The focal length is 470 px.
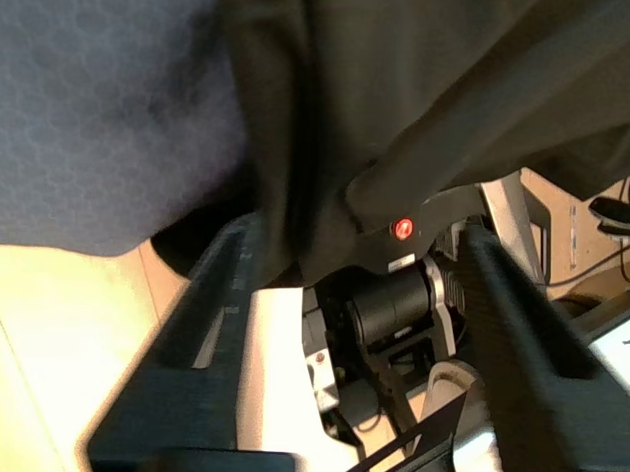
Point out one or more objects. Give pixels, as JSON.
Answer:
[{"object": "hanging hem", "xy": [365, 190]}]

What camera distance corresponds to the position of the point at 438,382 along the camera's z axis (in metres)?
0.398

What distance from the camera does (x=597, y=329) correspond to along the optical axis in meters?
0.311

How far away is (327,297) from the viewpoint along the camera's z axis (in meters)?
0.525

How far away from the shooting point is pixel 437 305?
545 mm
